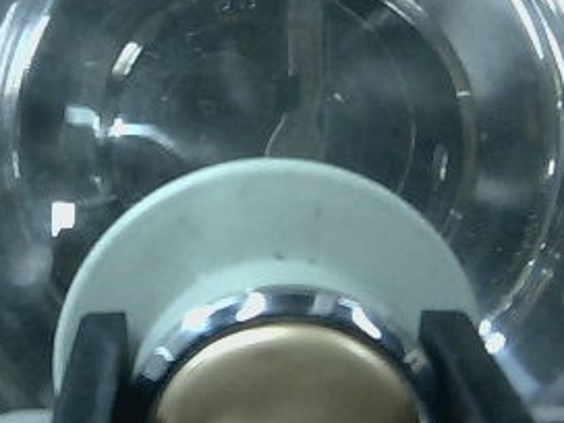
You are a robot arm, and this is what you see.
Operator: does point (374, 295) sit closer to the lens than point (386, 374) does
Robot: no
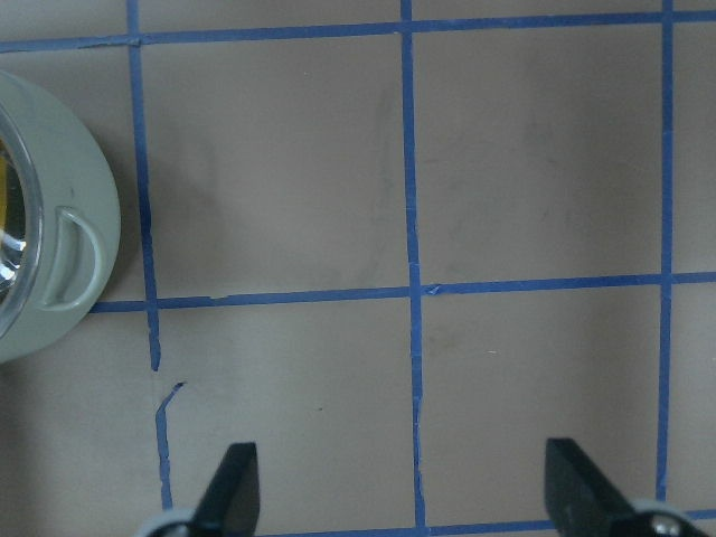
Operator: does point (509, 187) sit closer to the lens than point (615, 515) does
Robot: no
